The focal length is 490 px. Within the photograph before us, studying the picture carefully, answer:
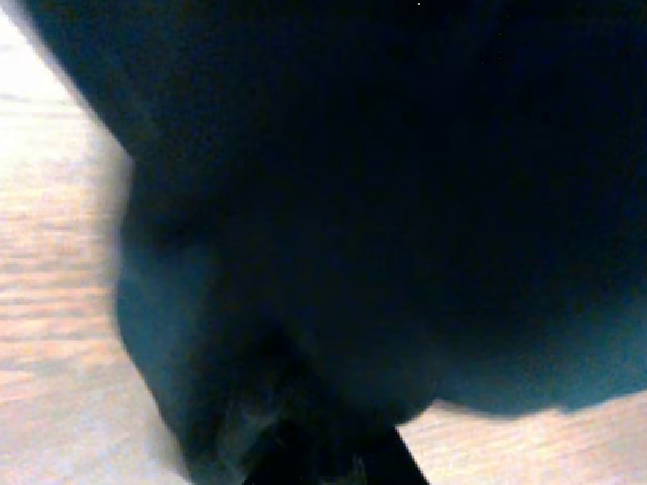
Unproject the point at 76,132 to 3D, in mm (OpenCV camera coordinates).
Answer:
(-188, -84, 374)

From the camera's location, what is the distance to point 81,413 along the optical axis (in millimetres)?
294

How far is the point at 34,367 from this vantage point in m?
0.301

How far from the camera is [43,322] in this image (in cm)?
31.3

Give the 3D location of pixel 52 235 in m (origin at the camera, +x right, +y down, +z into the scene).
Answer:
(-0.186, -0.005, 0.337)

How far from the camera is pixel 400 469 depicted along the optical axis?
6.3 centimetres

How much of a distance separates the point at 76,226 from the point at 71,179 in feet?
0.128

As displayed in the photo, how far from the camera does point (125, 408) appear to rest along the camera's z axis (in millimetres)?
299

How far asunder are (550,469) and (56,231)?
37.1 centimetres

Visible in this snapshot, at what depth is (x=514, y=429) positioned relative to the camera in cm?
33.1

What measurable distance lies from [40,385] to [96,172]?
0.503ft

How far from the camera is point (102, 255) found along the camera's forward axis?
33.7cm

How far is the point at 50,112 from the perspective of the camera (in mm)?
378

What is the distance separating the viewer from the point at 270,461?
6.6 cm

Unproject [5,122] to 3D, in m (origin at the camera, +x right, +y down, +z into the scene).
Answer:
(-0.239, -0.090, 0.368)
